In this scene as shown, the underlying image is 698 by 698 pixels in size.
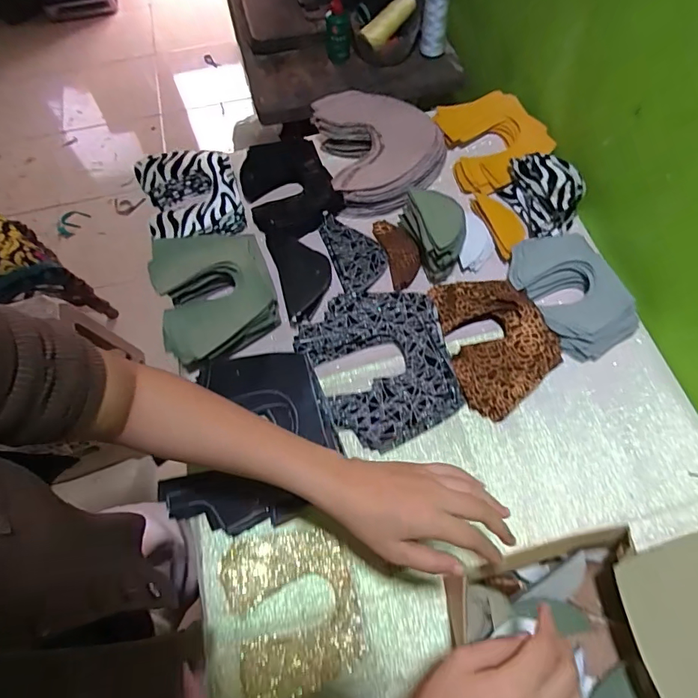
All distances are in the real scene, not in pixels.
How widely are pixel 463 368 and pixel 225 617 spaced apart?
0.380 metres

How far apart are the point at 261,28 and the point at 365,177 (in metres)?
0.513

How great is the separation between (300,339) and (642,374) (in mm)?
426

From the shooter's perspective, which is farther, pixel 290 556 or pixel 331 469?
pixel 290 556

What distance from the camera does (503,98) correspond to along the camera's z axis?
2.422 feet

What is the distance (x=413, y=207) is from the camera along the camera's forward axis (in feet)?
2.071

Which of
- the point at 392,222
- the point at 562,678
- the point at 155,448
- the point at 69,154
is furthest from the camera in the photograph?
the point at 69,154

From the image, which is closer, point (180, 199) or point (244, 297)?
point (244, 297)

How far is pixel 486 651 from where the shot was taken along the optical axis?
319 mm

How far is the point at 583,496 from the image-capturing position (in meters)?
0.525

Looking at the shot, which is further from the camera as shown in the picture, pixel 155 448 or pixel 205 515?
pixel 205 515

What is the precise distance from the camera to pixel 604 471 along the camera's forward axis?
0.537 meters

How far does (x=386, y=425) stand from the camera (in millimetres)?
543

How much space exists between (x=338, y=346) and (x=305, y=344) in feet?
0.136

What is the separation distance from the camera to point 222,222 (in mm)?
667

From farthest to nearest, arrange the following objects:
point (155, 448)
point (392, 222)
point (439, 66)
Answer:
point (439, 66) → point (392, 222) → point (155, 448)

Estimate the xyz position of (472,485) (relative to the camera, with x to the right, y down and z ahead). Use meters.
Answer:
(0.102, 0.112, 0.385)

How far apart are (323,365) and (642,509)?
1.308ft

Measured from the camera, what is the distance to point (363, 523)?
35.4 centimetres

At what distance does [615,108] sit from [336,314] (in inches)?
16.86

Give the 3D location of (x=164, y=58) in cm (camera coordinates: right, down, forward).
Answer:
(-84.6, -133.4, 215.1)

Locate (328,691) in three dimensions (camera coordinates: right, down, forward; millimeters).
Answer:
(-20, 333, 456)

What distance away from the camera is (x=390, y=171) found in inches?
26.66
